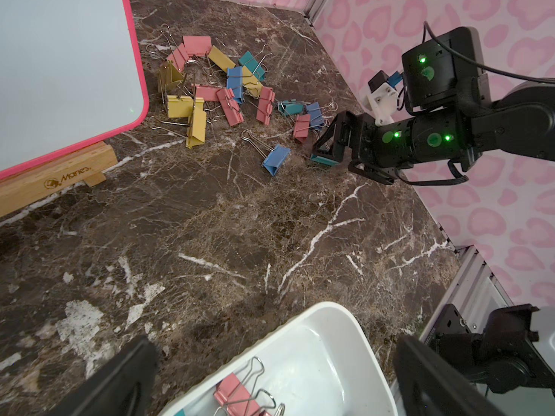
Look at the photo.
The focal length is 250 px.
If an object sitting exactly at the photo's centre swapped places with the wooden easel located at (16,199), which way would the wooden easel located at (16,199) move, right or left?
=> right
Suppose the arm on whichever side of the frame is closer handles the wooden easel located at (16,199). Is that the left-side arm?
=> yes
